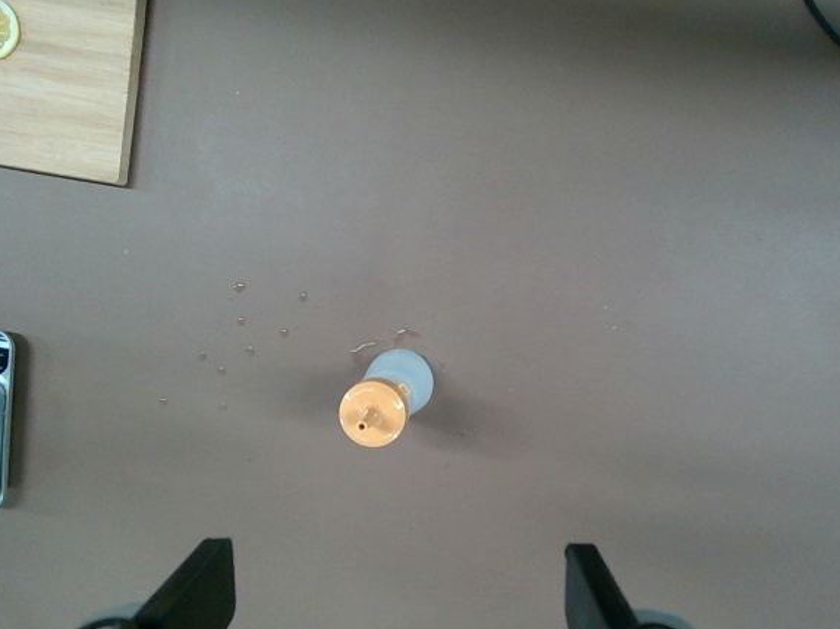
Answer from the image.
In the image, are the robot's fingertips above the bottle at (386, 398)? No
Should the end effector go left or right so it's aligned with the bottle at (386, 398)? Left
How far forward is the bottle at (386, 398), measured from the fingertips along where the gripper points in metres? Approximately 0.281 m
